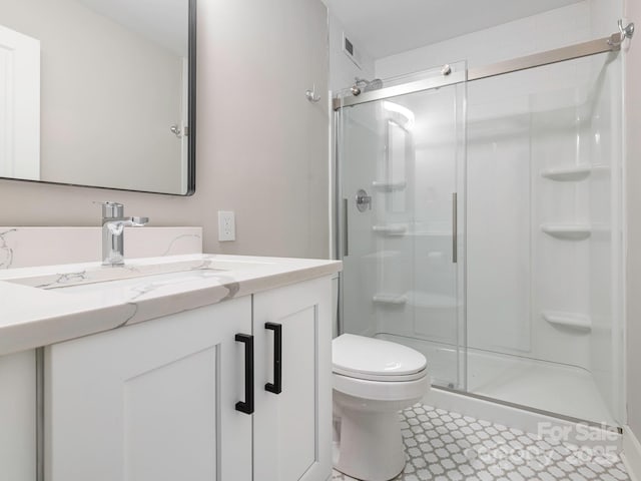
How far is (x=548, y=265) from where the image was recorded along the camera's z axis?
2127mm

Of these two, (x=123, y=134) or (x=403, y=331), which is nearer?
(x=123, y=134)

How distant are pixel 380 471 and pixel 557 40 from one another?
2.53 meters

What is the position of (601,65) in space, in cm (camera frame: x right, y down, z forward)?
(131, -81, 160)

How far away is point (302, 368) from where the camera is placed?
0.73 m

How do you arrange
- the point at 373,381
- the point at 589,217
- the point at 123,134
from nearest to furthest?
1. the point at 123,134
2. the point at 373,381
3. the point at 589,217

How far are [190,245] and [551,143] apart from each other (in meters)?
2.13

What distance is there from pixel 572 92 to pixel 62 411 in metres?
2.59

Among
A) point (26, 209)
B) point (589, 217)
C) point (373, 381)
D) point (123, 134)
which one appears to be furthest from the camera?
point (589, 217)

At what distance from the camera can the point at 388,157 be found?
7.04 feet

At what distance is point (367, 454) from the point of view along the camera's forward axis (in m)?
1.27

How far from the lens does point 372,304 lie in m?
2.25

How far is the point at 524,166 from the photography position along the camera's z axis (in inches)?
85.5

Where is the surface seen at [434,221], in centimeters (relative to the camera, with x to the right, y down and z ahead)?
(65, -11, 198)

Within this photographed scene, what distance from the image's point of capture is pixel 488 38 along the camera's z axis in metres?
2.28

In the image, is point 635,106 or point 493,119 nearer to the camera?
point 635,106

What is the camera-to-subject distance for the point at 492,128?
2.25 m

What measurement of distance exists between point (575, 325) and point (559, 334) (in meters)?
0.12

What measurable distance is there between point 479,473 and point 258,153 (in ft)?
4.88

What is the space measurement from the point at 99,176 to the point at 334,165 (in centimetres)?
137

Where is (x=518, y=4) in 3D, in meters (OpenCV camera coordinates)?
(1.15, -1.37, 2.01)

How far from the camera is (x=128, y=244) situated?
93 centimetres
